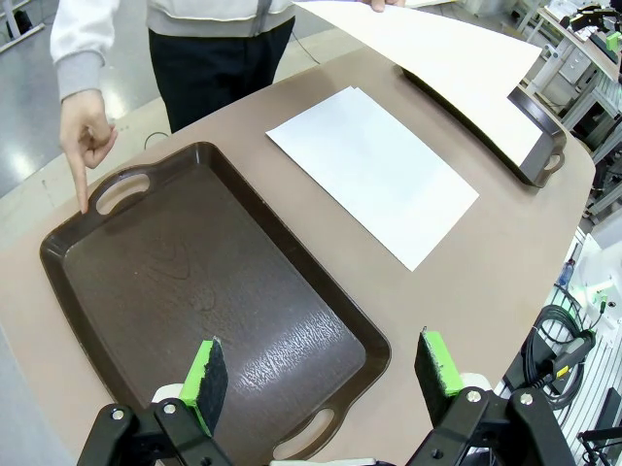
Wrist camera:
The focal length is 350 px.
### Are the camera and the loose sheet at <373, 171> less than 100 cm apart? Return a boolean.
true

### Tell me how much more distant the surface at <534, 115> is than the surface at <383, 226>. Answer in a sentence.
Along the optical axis, the surface at <534, 115> lies beyond the surface at <383, 226> by 20.2 cm.

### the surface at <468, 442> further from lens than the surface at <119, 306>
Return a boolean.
false

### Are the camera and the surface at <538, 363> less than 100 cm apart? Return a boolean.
true

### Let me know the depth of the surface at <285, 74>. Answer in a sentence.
Along the camera's viewing axis, the surface at <285, 74> is 189.1 cm out.

